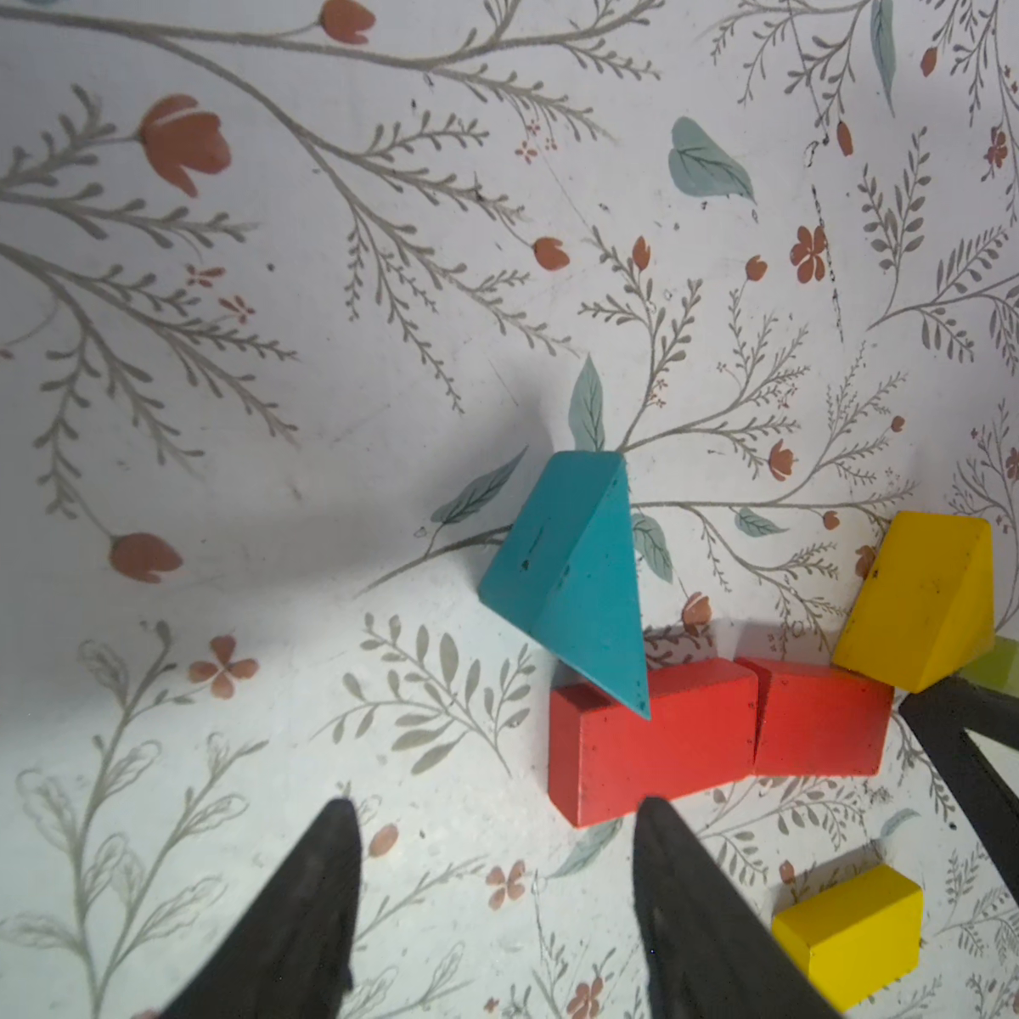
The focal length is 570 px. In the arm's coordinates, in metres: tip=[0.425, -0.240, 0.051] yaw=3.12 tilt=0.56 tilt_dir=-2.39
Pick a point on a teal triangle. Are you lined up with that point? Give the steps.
Teal triangle: at (560, 564)
Spot straight below the gripper: (427, 713)
Error right in the image ≈ 0.021 m
Error up in the image ≈ 0.036 m
Image right, in the arm's axes = (cos(yaw), sin(yaw)) = (cos(3.12), sin(3.12)) = (-1.000, 0.022)
Image up, in the arm's axes = (-sin(yaw), cos(yaw)) = (-0.022, -1.000)
Move = error right × image right + error up × image up = 0.021 × (-1.000, 0.022) + 0.036 × (-0.022, -1.000) = (-0.022, -0.036) m
Goal = tip + move = (0.425, -0.240) + (-0.022, -0.036) = (0.403, -0.276) m
Length of the move = √((-0.022)² + (-0.036)²) = 0.042 m
Lined up (within 0.02 m)? 0.042 ≥ 0.02, so no
